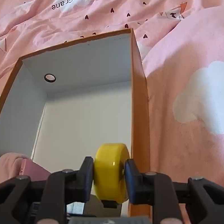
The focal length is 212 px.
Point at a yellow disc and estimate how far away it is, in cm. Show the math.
Pixel: (110, 171)
Edges: (109, 201), (112, 143)
Size in pixels = √((112 − 109)² + (201 − 143)²) = 58 px
Real size ≈ 3.7 cm
Depth = focal length × real size ÷ size in pixels = 212 × 3.7 ÷ 58 = 13.5 cm
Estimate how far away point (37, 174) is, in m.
0.27
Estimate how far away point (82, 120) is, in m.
0.38
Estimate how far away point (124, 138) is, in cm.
33.2
